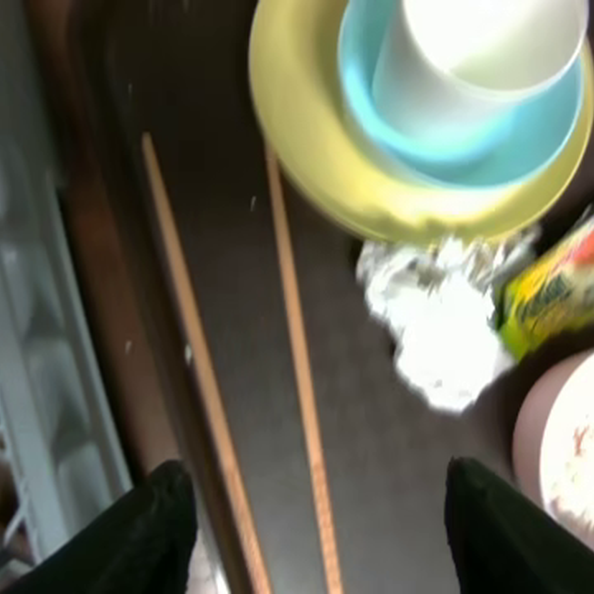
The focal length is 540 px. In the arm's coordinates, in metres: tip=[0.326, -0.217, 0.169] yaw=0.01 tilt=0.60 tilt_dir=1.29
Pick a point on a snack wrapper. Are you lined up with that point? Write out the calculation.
Snack wrapper: pixel (565, 294)
Where the gripper would land if lowered straight down: (244, 405)
Error right in the image ~ 0.169 m
Error up in the image ~ 0.058 m
Image right, in the arm's axes = (cos(yaw), sin(yaw)) = (cos(0.01), sin(0.01)) = (1.000, 0.010)
Image up, in the arm's axes = (-sin(yaw), cos(yaw)) = (-0.010, 1.000)
Move = error right * image right + error up * image up = 0.169 * (1.000, 0.010) + 0.058 * (-0.010, 1.000) = (0.168, 0.060) m
Goal = tip + move = (0.326, -0.217) + (0.168, 0.060) = (0.494, -0.157) m
Length of the move = sqrt(0.168**2 + 0.060**2) = 0.178 m
Lined up (within 0.02 m)? 0.178 >= 0.02, so no
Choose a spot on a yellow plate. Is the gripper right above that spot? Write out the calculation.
Yellow plate: pixel (388, 207)
Where the gripper would land if lowered straight down: (244, 405)
Error right in the image ~ 0.070 m
Error up in the image ~ 0.100 m
Image right, in the arm's axes = (cos(yaw), sin(yaw)) = (cos(0.01), sin(0.01)) = (1.000, 0.010)
Image up, in the arm's axes = (-sin(yaw), cos(yaw)) = (-0.010, 1.000)
Move = error right * image right + error up * image up = 0.070 * (1.000, 0.010) + 0.100 * (-0.010, 1.000) = (0.069, 0.101) m
Goal = tip + move = (0.326, -0.217) + (0.069, 0.101) = (0.395, -0.116) m
Length of the move = sqrt(0.069**2 + 0.101**2) = 0.122 m
Lined up (within 0.02 m)? 0.122 >= 0.02, so no
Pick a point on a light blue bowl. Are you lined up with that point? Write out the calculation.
Light blue bowl: pixel (517, 146)
Where the gripper would land if lowered straight down: (244, 405)
Error right in the image ~ 0.124 m
Error up in the image ~ 0.126 m
Image right, in the arm's axes = (cos(yaw), sin(yaw)) = (cos(0.01), sin(0.01)) = (1.000, 0.010)
Image up, in the arm's axes = (-sin(yaw), cos(yaw)) = (-0.010, 1.000)
Move = error right * image right + error up * image up = 0.124 * (1.000, 0.010) + 0.126 * (-0.010, 1.000) = (0.123, 0.127) m
Goal = tip + move = (0.326, -0.217) + (0.123, 0.127) = (0.449, -0.090) m
Length of the move = sqrt(0.123**2 + 0.127**2) = 0.177 m
Lined up (within 0.02 m)? 0.177 >= 0.02, so no
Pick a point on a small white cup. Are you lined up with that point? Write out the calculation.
Small white cup: pixel (472, 51)
Where the gripper would land if lowered straight down: (244, 405)
Error right in the image ~ 0.075 m
Error up in the image ~ 0.137 m
Image right, in the arm's axes = (cos(yaw), sin(yaw)) = (cos(0.01), sin(0.01)) = (1.000, 0.010)
Image up, in the arm's axes = (-sin(yaw), cos(yaw)) = (-0.010, 1.000)
Move = error right * image right + error up * image up = 0.075 * (1.000, 0.010) + 0.137 * (-0.010, 1.000) = (0.074, 0.138) m
Goal = tip + move = (0.326, -0.217) + (0.074, 0.138) = (0.400, -0.079) m
Length of the move = sqrt(0.074**2 + 0.138**2) = 0.157 m
Lined up (within 0.02 m)? 0.157 >= 0.02, so no
